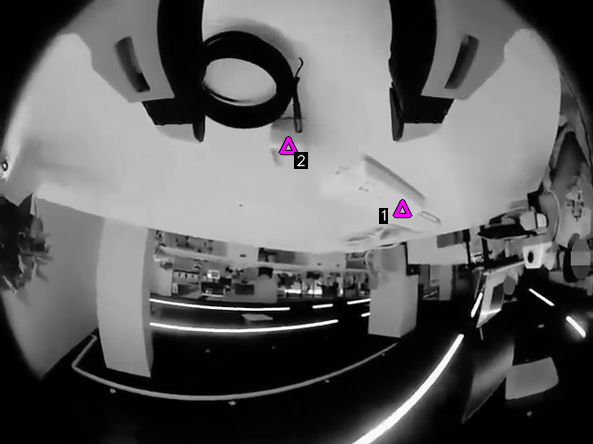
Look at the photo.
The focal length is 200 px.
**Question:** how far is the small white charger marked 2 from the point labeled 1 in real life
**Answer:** 25.6 cm

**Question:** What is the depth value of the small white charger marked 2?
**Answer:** 16.7 cm

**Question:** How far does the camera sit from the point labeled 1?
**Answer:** 32.2 cm

